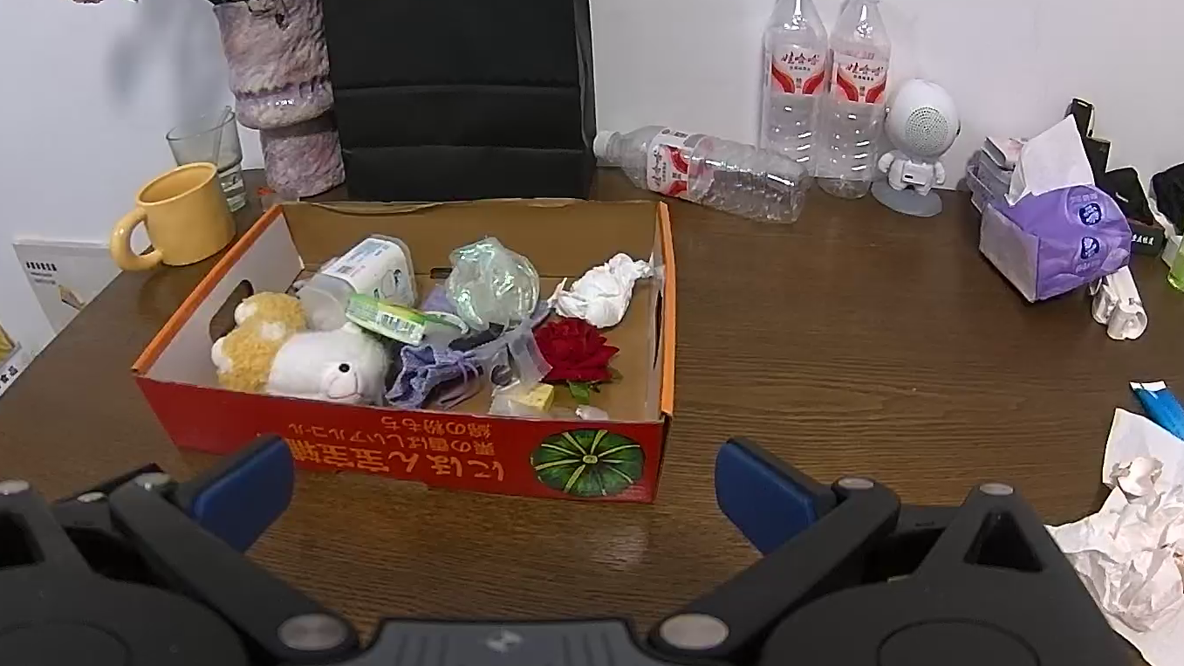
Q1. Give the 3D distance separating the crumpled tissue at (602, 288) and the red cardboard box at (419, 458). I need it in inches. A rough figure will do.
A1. 7 in.

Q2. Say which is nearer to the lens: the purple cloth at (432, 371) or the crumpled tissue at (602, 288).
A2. The purple cloth.

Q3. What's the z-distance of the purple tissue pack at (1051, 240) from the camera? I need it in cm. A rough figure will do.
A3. 40 cm.

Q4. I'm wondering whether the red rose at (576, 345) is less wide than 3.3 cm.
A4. No.

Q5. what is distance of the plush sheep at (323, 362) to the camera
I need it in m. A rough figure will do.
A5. 0.40 m.

